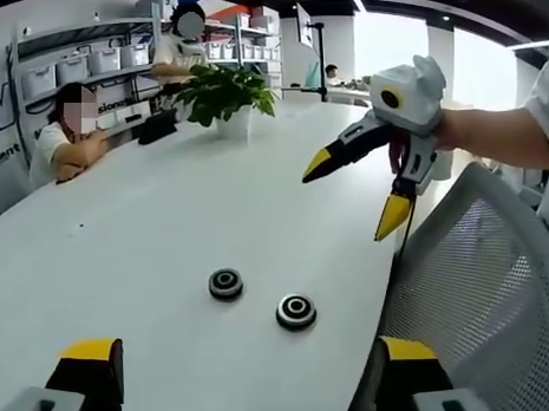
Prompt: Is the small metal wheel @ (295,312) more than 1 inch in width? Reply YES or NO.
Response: YES

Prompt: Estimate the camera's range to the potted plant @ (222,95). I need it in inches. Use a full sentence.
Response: The potted plant @ (222,95) is at a depth of 30.3 inches.

